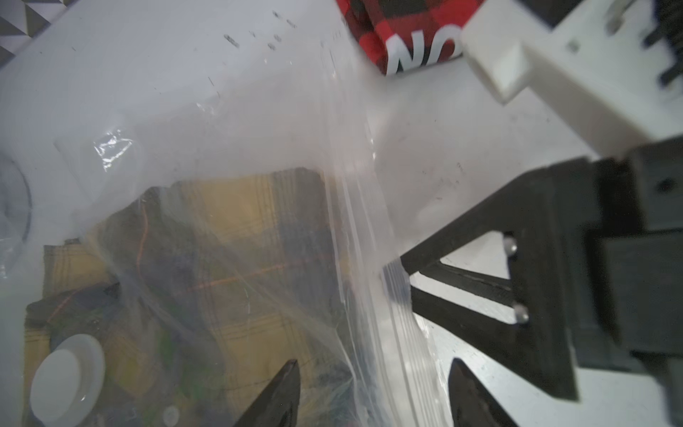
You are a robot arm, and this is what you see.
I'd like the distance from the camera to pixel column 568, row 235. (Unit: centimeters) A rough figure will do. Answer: I'd say 7 cm.
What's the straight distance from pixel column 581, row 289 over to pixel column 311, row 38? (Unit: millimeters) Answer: Roughly 267 mm in a straight line.
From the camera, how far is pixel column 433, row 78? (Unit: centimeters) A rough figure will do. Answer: 22 cm.
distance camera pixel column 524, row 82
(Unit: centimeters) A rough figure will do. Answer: Around 10 cm.
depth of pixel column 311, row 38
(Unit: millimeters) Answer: Looks like 231 mm.
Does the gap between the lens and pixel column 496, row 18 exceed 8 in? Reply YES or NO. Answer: NO
